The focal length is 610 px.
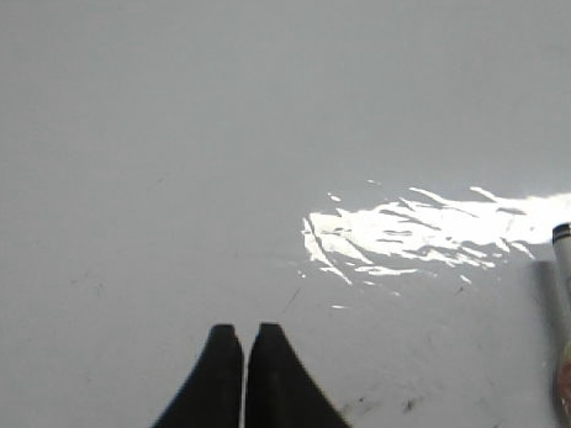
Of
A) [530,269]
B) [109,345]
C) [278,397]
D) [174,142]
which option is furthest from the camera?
[174,142]

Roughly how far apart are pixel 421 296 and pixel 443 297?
0.035 feet

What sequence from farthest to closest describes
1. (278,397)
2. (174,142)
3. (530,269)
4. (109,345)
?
1. (174,142)
2. (530,269)
3. (109,345)
4. (278,397)

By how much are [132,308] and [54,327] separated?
0.127 feet

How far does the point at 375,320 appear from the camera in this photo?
11.98 inches

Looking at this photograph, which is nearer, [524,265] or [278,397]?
[278,397]

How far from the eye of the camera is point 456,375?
0.958 ft

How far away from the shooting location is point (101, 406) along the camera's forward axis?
281mm

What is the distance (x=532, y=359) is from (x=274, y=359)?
0.235 meters

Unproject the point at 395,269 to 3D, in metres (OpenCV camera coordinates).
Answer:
(0.056, 0.028, 0.318)

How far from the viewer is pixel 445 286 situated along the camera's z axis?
31.4 centimetres

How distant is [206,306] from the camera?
30.5 cm

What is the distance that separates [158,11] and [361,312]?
246 mm

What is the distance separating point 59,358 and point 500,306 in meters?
0.216

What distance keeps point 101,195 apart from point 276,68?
5.37 inches

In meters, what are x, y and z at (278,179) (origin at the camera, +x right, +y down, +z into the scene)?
(-0.004, -0.020, 0.344)

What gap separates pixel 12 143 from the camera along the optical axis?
0.351 meters

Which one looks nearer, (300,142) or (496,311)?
(496,311)

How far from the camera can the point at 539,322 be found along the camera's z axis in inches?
12.07

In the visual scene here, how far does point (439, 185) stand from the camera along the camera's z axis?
1.127 ft

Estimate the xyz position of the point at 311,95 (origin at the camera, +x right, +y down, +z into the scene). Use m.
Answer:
(0.016, -0.073, 0.374)

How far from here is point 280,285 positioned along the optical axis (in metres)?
0.312

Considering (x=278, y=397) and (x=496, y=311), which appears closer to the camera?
(x=278, y=397)
